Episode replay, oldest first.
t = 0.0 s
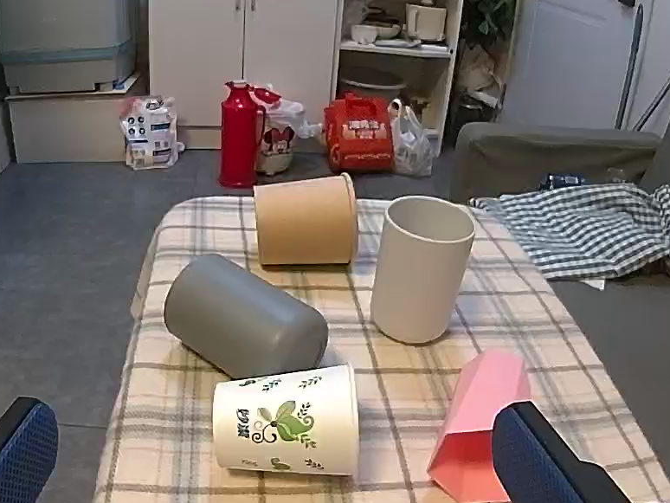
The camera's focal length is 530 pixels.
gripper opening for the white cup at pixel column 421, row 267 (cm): 6.7
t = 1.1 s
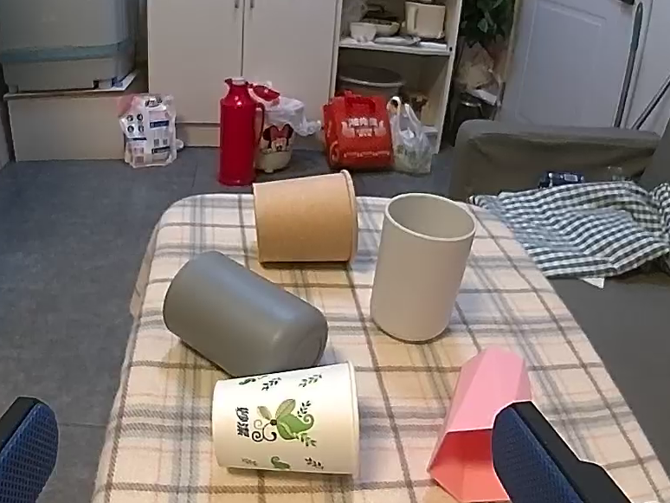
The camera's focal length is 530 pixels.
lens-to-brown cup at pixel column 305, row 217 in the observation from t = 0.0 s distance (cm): 46.4
